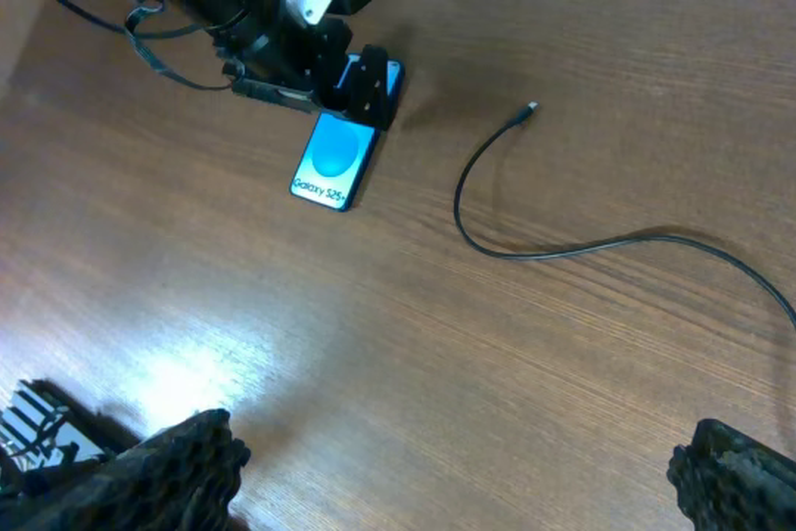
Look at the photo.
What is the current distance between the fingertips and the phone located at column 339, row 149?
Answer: 42.4 centimetres
